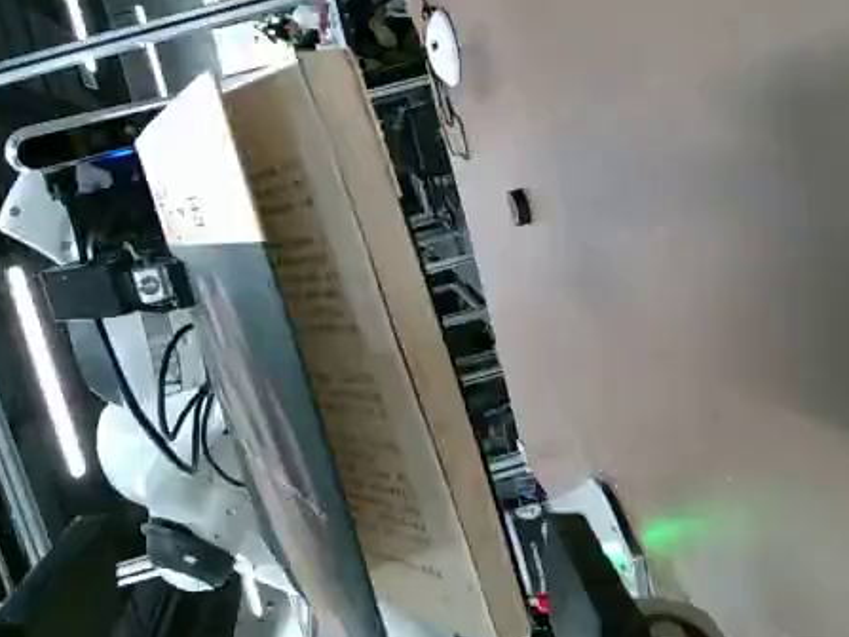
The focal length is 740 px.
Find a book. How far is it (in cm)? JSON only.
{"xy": [270, 179], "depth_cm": 24.4}
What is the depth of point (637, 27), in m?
0.61
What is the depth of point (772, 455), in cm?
57.0
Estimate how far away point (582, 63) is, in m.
0.75
